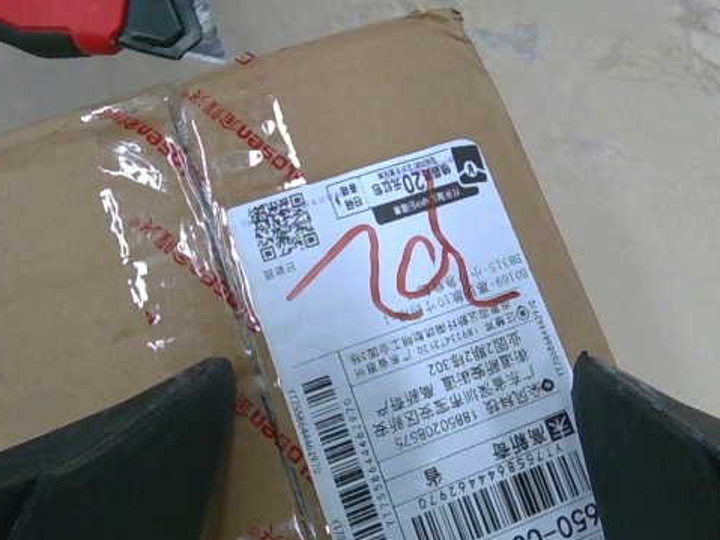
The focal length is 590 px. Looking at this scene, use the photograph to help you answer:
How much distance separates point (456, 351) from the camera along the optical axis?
157 mm

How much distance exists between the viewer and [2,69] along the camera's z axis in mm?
391

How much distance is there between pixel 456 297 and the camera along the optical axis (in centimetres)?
16.1

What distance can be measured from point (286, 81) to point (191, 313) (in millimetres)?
72

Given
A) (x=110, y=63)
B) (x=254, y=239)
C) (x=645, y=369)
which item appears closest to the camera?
(x=254, y=239)

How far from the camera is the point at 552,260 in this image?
16.4 centimetres

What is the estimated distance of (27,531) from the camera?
70mm

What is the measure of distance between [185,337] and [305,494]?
1.99 inches

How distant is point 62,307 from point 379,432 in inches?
3.48

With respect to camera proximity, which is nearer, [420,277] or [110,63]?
[420,277]

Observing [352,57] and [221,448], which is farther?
[352,57]

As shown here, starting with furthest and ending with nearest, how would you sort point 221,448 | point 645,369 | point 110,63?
point 110,63 > point 645,369 > point 221,448

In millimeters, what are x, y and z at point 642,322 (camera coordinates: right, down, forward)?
(172, 32, 347)

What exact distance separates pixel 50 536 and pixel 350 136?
12.6 centimetres

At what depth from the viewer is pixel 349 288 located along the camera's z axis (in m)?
0.161

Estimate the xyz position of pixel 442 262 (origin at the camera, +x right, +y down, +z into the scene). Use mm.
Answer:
(23, -2, 163)

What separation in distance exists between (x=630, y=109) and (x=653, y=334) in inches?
5.94

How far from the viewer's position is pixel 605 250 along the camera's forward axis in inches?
14.12

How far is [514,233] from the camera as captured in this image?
0.166 metres

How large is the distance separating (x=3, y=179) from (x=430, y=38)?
127 mm

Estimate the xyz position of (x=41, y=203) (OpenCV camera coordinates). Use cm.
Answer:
(-8.6, -1.8, 16.6)

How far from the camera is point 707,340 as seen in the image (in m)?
0.344
